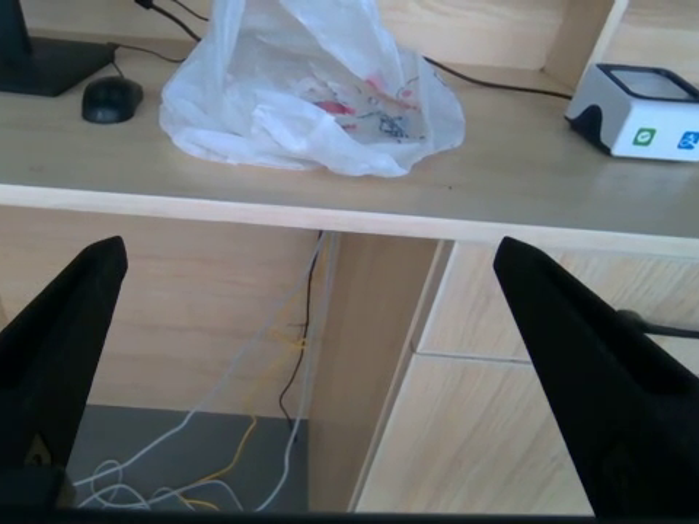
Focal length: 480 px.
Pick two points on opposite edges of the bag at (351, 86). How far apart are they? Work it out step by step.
True size ≈ 29.0 cm
Endpoints: (174, 75), (452, 93)
Size in pixels = √((452 - 174)² + (93 - 75)²) = 279 px
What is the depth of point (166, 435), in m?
1.248
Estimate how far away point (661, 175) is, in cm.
47.3
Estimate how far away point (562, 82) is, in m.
0.718
